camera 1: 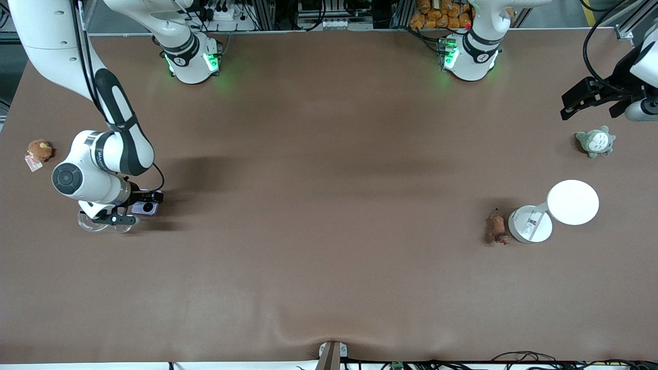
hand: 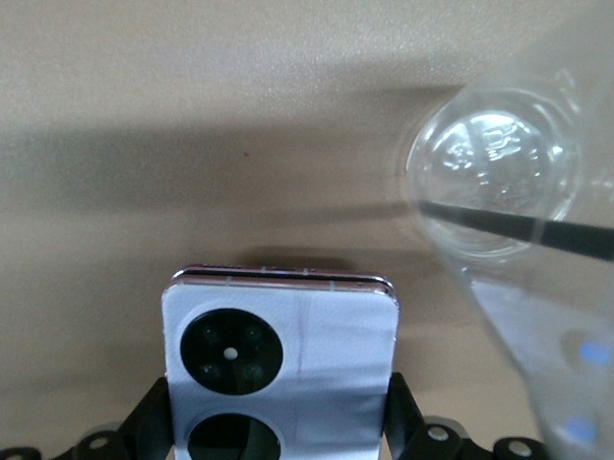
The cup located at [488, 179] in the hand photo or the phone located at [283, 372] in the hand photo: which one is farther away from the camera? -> cup
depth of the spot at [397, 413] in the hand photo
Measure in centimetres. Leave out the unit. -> 12.0
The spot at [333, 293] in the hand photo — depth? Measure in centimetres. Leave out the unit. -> 11.8
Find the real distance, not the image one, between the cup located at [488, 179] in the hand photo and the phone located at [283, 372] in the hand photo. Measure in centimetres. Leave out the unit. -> 10.1
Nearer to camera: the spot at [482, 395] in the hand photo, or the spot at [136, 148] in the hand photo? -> spot at [136, 148] in the hand photo
